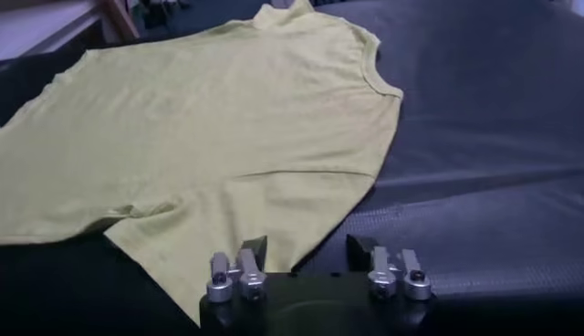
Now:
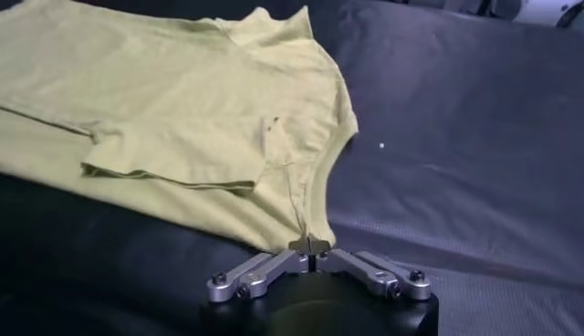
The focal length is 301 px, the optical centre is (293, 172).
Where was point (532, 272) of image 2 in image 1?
[542, 167]
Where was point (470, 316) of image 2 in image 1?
[500, 222]
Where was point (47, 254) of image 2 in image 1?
[78, 301]
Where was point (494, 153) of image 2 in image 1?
[467, 84]
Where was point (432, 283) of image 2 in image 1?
[454, 206]
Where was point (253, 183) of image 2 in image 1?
moved
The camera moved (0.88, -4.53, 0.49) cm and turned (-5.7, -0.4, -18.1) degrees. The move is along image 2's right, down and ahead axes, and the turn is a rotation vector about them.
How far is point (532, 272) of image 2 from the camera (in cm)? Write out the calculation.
Same point in image 1: (542, 167)
Lens distortion: small
Corrected for the turn = (542, 167) rotated by (5.7, 0.4, 18.1) degrees = (538, 215)
Parallax in y = 215 - 272 = -57 px
Pixels from centre = 215 - 172 = 43 px
Depth = (focal length × move down - pixels from centre × move ahead) / parallax = (301 × (-4.53) - 43 × 0.49) / (-57) = (-1363.53 - 21.07) / (-57) = -1384.6 / (-57) = 24.3 cm
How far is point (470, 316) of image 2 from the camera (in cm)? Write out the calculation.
Same point in image 1: (500, 222)
Lens distortion: small
Corrected for the turn = (500, 222) rotated by (5.7, 0.4, 18.1) degrees = (478, 253)
Parallax in y = 253 - 316 = -63 px
Pixels from centre = 253 - 172 = 81 px
Depth = (focal length × move down - pixels from centre × move ahead) / parallax = (301 × (-4.53) - 81 × 0.49) / (-63) = (-1363.53 - 39.69) / (-63) = -1403.22 / (-63) = 22.3 cm
